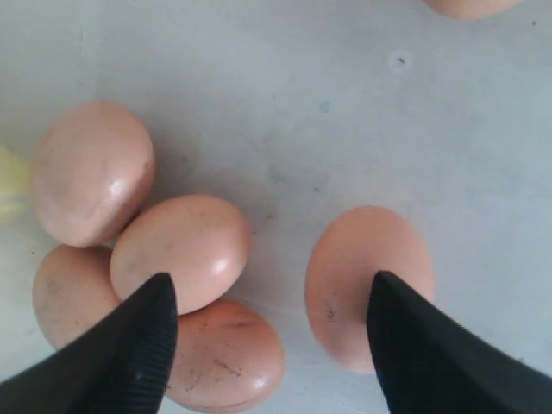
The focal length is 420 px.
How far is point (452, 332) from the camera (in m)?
0.087
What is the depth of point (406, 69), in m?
0.150
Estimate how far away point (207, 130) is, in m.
0.176
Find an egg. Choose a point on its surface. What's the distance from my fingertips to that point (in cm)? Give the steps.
Where the fingertips would meet: at (272, 301), depth: about 12.0 cm
Egg: at (371, 239), depth: about 13.1 cm
Forward = object depth - fingertip depth = 13.1 - 12.0 = 1.1 cm
Right of the fingertips: about 3.0 cm
Down from the fingertips: about -1.6 cm
Total distance = sqrt(forward^2 + right^2 + down^2) = sqrt(1.1^2 + 3.0^2 + (-1.6)^2) = 3.6 cm
